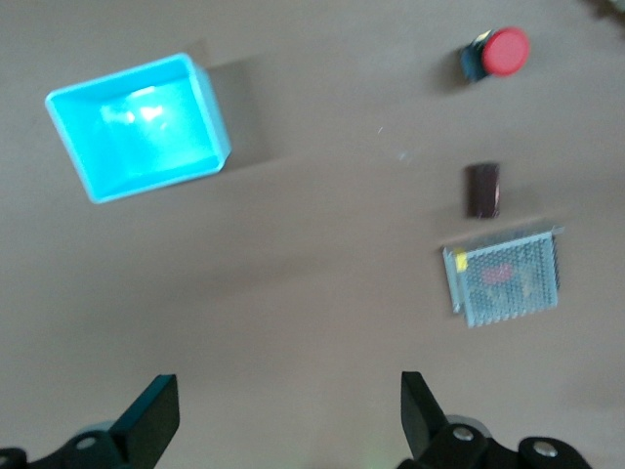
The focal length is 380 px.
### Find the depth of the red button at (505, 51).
0.329 m

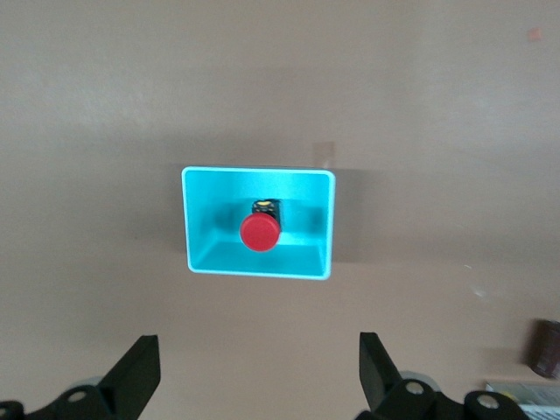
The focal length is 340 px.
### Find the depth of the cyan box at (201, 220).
0.364 m

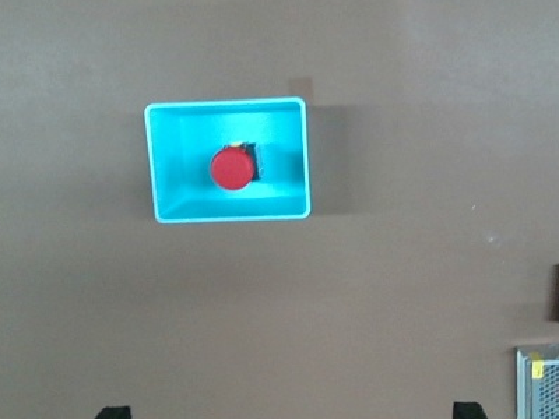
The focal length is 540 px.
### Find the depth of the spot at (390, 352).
0.583 m

